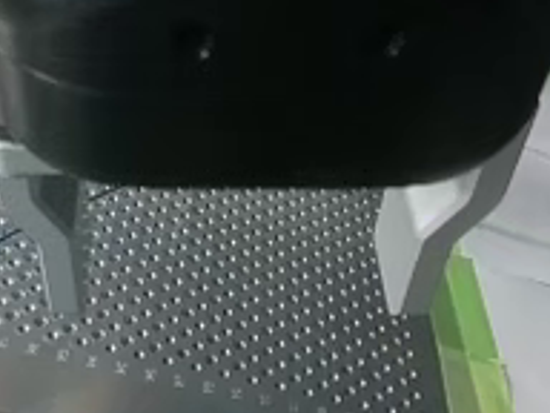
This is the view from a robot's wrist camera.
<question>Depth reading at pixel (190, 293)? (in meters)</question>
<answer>Around 0.637 metres.</answer>
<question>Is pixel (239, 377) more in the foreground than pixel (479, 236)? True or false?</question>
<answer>true</answer>
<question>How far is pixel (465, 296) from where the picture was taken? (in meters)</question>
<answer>Roughly 0.738 metres.</answer>
